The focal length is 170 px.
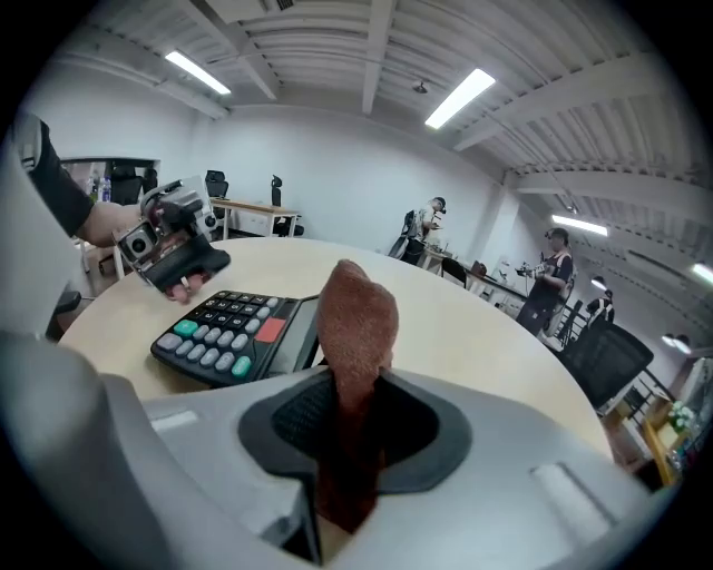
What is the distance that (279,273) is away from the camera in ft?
1.115

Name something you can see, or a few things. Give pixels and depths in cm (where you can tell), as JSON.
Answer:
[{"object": "black plastic calculator", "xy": [228, 330]}, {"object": "limp rust-brown cloth", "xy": [357, 323], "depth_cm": 8.6}]

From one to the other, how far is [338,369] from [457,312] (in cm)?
46.4

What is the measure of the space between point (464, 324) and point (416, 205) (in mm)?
3147

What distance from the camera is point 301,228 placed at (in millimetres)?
2787

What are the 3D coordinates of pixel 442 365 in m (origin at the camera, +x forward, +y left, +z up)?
(0.240, -0.138, -0.131)

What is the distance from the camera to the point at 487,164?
2507 millimetres

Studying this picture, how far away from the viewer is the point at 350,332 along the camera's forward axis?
0.281ft

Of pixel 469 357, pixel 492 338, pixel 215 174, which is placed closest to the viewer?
pixel 469 357

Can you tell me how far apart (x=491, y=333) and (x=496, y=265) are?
13.323 feet

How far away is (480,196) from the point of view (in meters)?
2.824

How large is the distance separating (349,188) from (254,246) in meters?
2.889

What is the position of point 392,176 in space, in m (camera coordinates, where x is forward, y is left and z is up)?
(2.741, -0.652, 1.980)

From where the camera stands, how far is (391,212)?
299.8 cm

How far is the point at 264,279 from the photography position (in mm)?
301

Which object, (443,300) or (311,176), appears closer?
(443,300)

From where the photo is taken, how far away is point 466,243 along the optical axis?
3216mm

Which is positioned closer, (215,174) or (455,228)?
(215,174)
